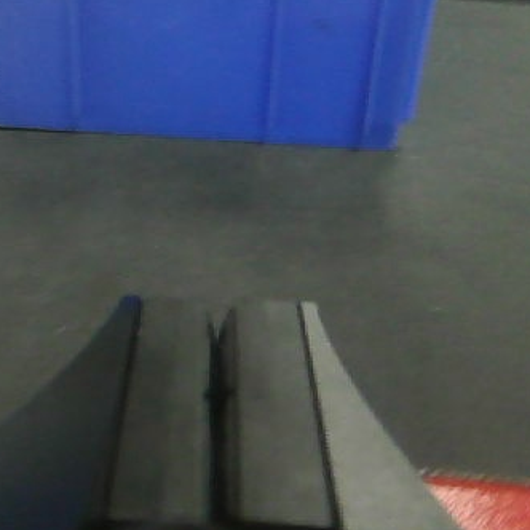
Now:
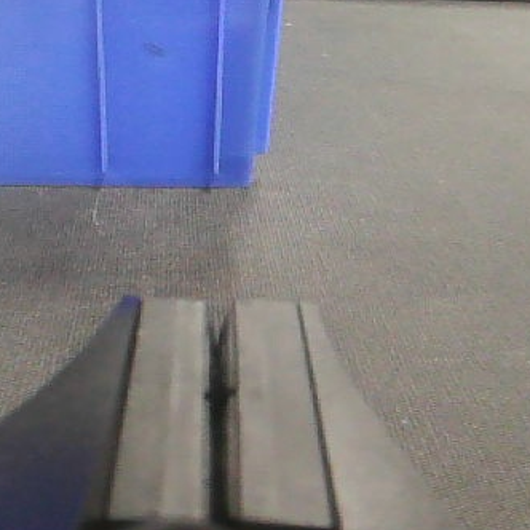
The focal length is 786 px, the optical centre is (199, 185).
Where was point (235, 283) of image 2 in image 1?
[387, 220]
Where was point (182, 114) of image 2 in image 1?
[341, 82]
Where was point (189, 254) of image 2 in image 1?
[345, 197]
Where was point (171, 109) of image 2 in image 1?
[331, 78]
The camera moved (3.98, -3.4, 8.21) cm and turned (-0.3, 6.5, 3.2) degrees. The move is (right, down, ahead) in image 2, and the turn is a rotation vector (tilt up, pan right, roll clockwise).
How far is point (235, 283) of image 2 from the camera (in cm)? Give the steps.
Match in image 1: (387, 220)
Lens distortion: small
Without the rotation = (387, 220) rotated by (0.3, -6.5, -3.2) degrees = (296, 207)
Shift in y = 207 - 283 = -76 px
Pixels from centre = 207 - 185 = 22 px
Depth = (focal length * move down - pixels from centre * move ahead) / shift = (786 * (-3.4) - 22 * 8.21) / (-76) = (-2672.4 - 180.62) / (-76) = -2853.02 / (-76) = 37.5 cm
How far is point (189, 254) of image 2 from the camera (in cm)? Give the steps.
Match in image 1: (345, 197)
Lens distortion: small
Without the rotation = (345, 197) rotated by (0.3, -6.5, -3.2) degrees = (255, 187)
Shift in y = 187 - 254 = -67 px
Pixels from centre = 187 - 185 = 2 px
Depth = (focal length * move down - pixels from centre * move ahead) / shift = (786 * (-3.4) - 2 * 8.21) / (-67) = (-2672.4 - 16.42) / (-67) = -2688.82 / (-67) = 40.1 cm
